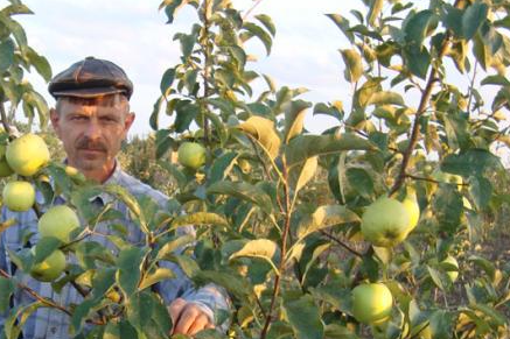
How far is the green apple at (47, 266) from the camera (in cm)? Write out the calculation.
Edge pixels: (32, 276), (64, 253)
Actual size ≈ 5.5 cm
Apparent size = sqrt((64 - 32)^2 + (276 - 253)^2) = 39 px
Focal length ≈ 800 px
Distance = focal length * actual size / apparent size = 800 * 5.5 / 39 = 112.8 cm
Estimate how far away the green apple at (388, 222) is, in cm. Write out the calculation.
Edge pixels: (384, 196), (384, 247)
Actual size ≈ 6.7 cm
Apparent size = 247 - 196 = 51 px
Distance = focal length * actual size / apparent size = 800 * 6.7 / 51 = 105.1 cm
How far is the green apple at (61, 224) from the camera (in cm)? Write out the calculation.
Edge pixels: (38, 224), (80, 224)
Actual size ≈ 5.9 cm
Apparent size = 80 - 38 = 42 px
Distance = focal length * actual size / apparent size = 800 * 5.9 / 42 = 112.4 cm
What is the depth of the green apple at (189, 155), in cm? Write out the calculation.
Edge pixels: (177, 155), (206, 155)
Actual size ≈ 5.8 cm
Apparent size = 206 - 177 = 29 px
Distance = focal length * actual size / apparent size = 800 * 5.8 / 29 = 160.0 cm
